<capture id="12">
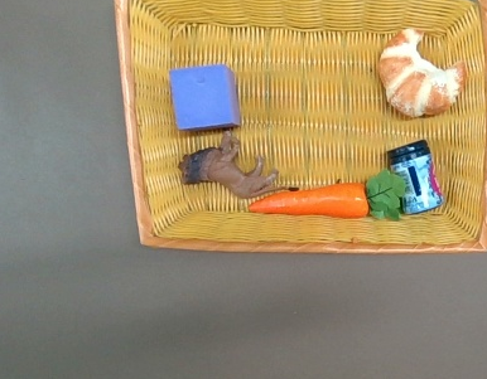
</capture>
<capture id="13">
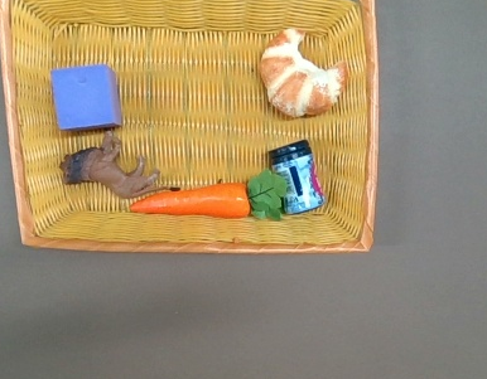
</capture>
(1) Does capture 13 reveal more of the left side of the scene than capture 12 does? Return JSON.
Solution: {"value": "no"}
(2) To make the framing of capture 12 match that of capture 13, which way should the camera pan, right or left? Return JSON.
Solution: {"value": "right"}
